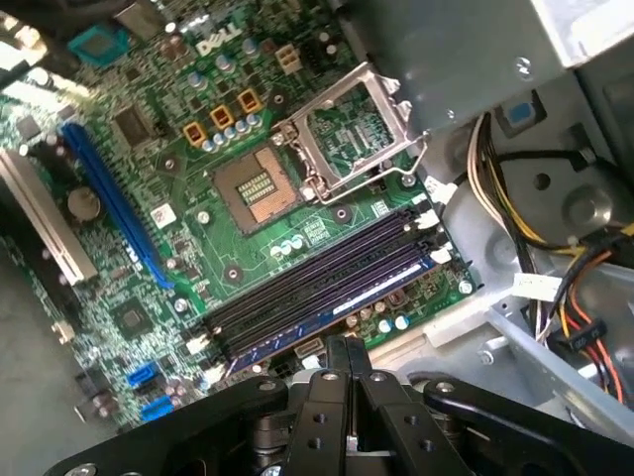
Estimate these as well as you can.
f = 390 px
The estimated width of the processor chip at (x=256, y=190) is 3.9 cm.
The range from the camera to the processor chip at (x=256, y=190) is 23.0 cm.
